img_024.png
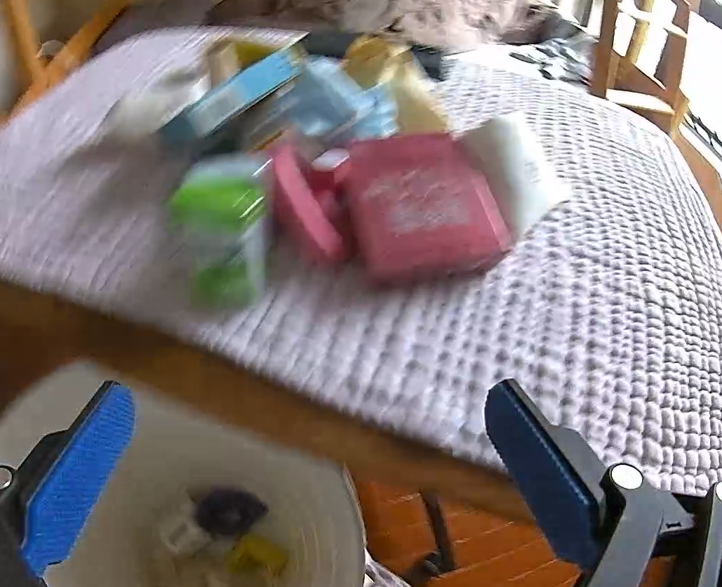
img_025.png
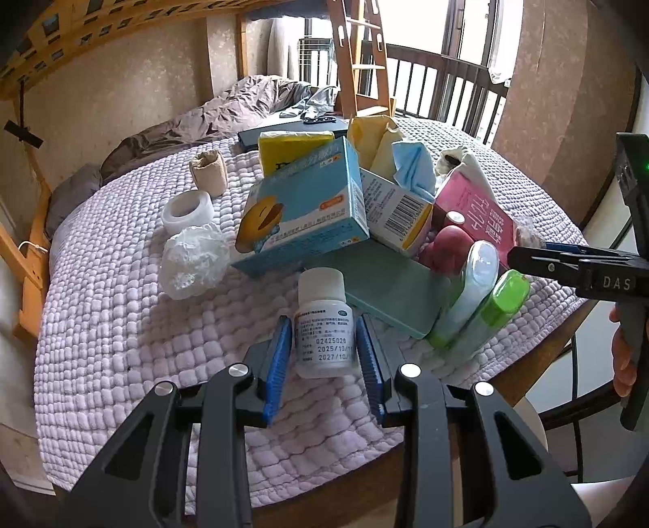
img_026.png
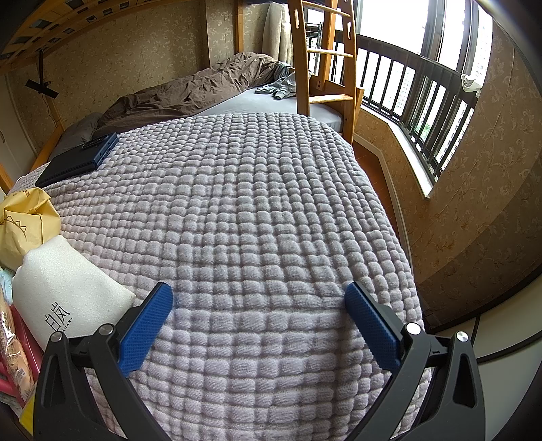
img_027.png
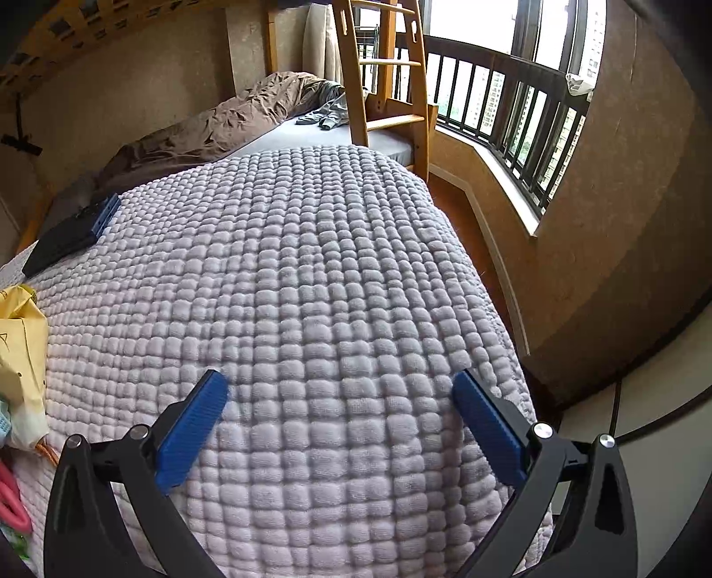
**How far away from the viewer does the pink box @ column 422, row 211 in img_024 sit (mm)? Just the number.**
184

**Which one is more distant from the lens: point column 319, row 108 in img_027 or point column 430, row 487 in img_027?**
point column 319, row 108 in img_027

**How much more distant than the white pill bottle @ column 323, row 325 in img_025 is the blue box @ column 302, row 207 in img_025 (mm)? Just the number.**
30

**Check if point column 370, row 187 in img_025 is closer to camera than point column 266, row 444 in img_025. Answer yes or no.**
No.

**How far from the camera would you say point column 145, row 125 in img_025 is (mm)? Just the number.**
1409

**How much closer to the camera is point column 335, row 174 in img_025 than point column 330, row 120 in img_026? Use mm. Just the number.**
892

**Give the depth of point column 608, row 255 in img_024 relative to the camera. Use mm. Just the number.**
211

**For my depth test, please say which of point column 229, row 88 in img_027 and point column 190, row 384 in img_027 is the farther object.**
point column 229, row 88 in img_027

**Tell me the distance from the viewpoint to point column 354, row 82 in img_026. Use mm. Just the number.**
866

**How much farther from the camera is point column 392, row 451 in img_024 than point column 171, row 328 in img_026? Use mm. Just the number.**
39

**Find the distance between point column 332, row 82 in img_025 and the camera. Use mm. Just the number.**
1882

